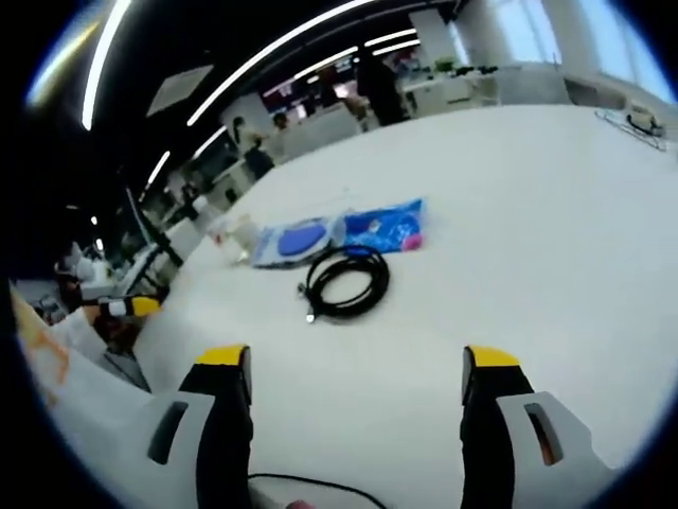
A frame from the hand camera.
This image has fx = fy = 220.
Query: Is it the pouch seen at 291,240 or point 342,228 that's closer to the camera? Tell me briefly.
Result: Point 342,228 is closer.
Query: The pouch seen at 291,240 is how far from the packet seen at 384,226? Tell me briefly.
Result: Approximately 18.9 centimeters.
Query: Where along the depth axis is the packet seen at 384,226, counting from the camera? Tell me briefly.
Result: The packet seen at 384,226 sits about 33.2 centimeters away.
Query: What's the depth to point 166,160? Tell me briefly.
Result: That's 343.3 centimeters.
Query: Guess how far point 285,122 is from the lens. Tell me briefly.
Result: 247.9 centimeters or so.
Query: Depth of point 245,278 from the viewer? Tell me briefly.
Result: 42.5 centimeters.
Query: Is point 200,331 nearer the camera than point 255,332 is?
Result: No.
